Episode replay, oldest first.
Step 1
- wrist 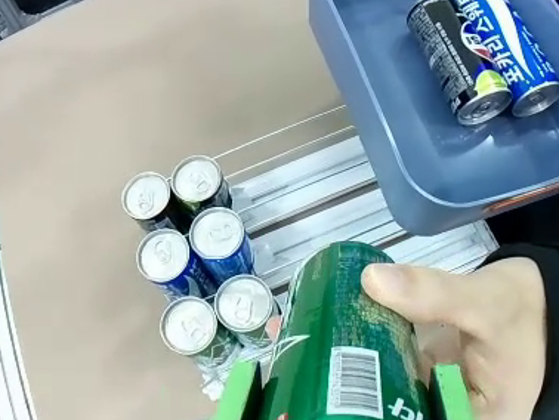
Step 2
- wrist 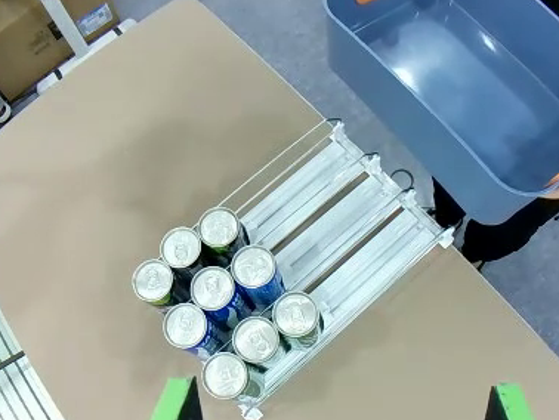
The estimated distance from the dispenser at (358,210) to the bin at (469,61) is 287 mm.
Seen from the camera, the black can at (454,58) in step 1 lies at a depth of 410 mm.
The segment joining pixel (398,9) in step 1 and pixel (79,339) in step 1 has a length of 518 mm.
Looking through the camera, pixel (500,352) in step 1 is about 218 mm away.
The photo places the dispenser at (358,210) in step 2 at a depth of 762 mm.
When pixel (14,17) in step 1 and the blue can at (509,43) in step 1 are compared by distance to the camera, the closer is the blue can at (509,43) in step 1.
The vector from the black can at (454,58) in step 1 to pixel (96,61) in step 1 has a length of 578 mm.
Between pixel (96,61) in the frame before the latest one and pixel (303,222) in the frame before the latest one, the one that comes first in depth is pixel (303,222) in the frame before the latest one.
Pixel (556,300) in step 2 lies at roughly 1583 mm from the camera.
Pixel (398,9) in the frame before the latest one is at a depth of 480 mm.
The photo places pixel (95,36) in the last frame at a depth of 2068 mm.
